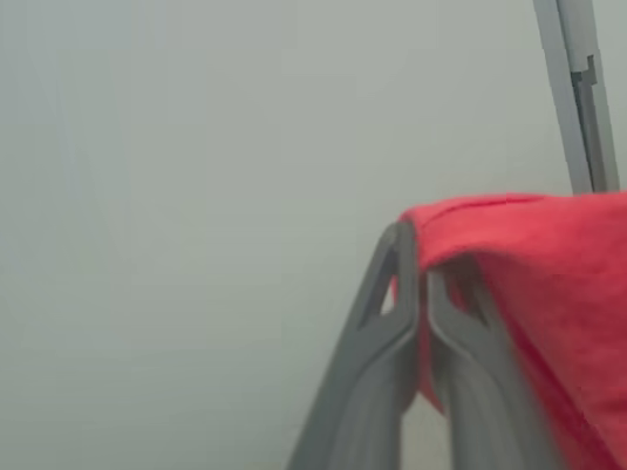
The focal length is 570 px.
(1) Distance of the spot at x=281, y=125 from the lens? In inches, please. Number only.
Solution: 23.3
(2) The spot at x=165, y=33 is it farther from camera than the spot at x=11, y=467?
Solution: No.
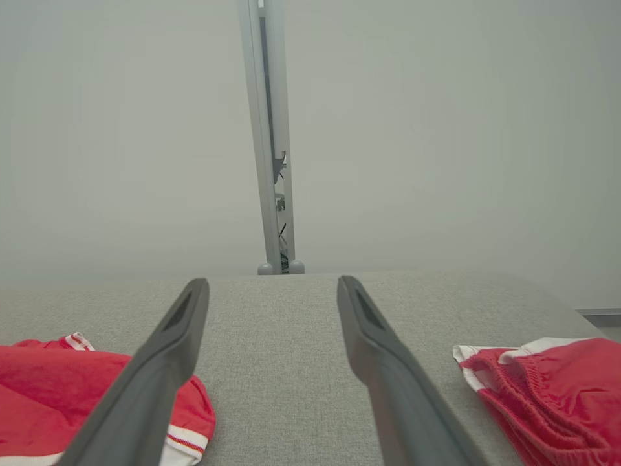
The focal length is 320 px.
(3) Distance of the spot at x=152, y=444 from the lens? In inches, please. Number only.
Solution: 2.2
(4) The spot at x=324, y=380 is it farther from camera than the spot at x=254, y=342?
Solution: No.
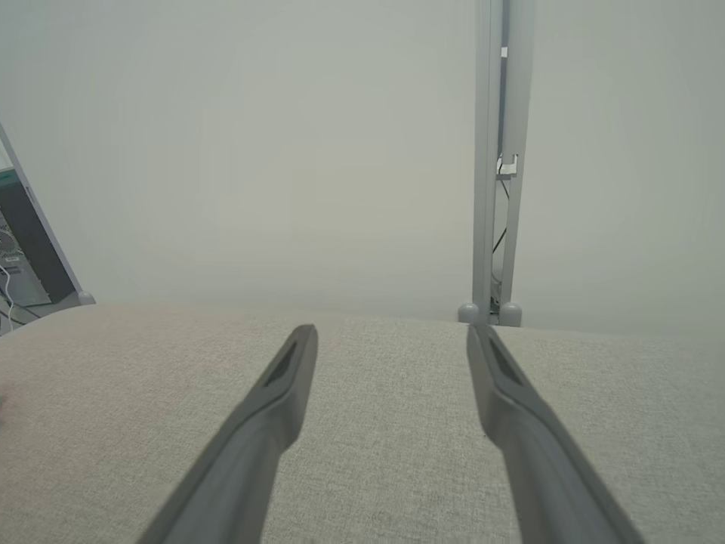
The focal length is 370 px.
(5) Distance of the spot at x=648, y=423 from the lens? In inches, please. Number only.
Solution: 9.7
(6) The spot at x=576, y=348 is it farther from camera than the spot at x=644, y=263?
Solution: No.
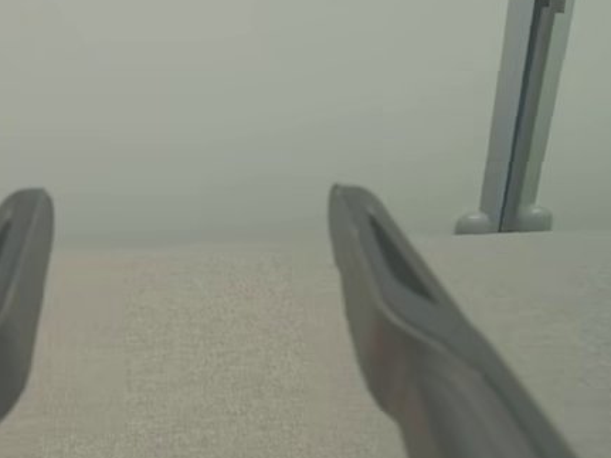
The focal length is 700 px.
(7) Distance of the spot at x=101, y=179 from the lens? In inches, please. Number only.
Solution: 29.3
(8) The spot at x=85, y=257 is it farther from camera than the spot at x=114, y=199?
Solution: No.
